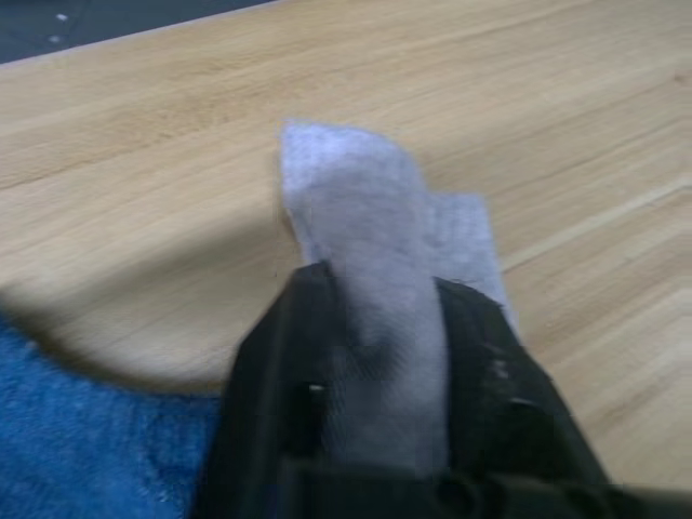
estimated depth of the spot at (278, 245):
12 centimetres
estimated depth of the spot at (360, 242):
9 centimetres
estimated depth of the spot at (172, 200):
12 centimetres
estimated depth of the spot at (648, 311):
13 centimetres
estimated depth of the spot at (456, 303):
8 centimetres
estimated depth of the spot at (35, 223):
11 centimetres
